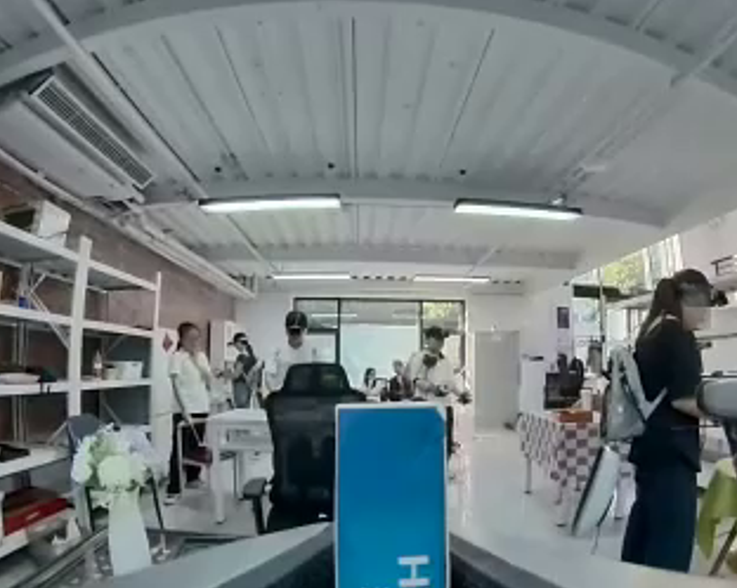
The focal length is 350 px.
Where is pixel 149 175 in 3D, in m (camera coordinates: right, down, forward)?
(-1.749, -0.989, 2.626)

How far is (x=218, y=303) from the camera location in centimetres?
548.5

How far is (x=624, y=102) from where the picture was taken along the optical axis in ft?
6.47

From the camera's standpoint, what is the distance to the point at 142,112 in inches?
86.63

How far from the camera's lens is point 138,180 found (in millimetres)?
2585

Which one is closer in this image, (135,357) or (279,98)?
(279,98)

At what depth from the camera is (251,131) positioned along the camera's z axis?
2.57 meters

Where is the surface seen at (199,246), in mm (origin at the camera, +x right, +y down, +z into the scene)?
(-2463, -731, 5009)

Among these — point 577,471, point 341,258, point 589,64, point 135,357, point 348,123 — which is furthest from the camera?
point 341,258

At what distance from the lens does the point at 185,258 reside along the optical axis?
4297mm

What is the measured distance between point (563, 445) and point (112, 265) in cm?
427.3

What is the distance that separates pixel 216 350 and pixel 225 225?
1973mm

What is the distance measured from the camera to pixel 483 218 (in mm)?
4049

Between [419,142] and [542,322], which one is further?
[542,322]

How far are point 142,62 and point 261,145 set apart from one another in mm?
1097

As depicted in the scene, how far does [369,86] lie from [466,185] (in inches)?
58.83

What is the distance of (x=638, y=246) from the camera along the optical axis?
13.335ft

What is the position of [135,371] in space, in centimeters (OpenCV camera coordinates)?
(-194.7, 59.8, 263.7)

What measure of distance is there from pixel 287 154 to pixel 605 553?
3697 mm

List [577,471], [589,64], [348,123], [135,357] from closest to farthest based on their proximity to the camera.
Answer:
[589,64] → [577,471] → [348,123] → [135,357]

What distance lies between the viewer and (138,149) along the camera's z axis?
2632 millimetres

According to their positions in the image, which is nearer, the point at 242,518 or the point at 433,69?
the point at 433,69

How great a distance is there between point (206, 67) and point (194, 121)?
57.1cm
